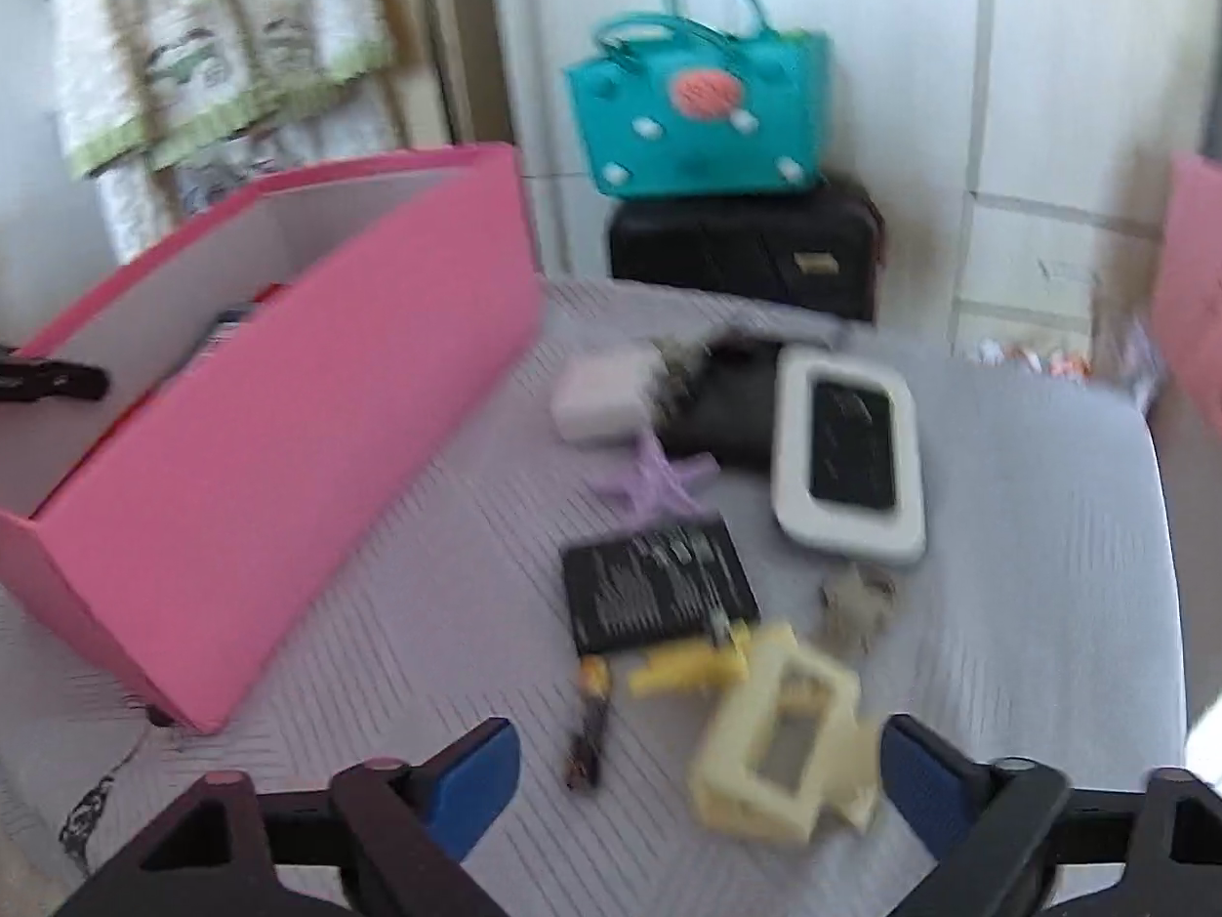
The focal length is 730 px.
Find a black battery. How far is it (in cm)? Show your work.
Position in the image: (660, 584)
Endpoints: (565, 604), (744, 572)
Size in the image = sqrt((744 - 565)^2 + (604 - 572)^2) = 182 px
Actual size: about 6.5 cm
Depth = focal length * actual size / size in the image = 730 * 6.5 / 182 = 26.1 cm
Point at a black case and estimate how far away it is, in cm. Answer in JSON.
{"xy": [748, 247], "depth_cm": 87.7}
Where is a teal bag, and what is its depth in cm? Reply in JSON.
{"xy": [699, 115], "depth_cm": 77.9}
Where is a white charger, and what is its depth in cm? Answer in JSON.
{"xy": [601, 398], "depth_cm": 30.8}
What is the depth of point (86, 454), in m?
0.30
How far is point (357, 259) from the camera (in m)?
0.24
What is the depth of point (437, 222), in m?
0.28
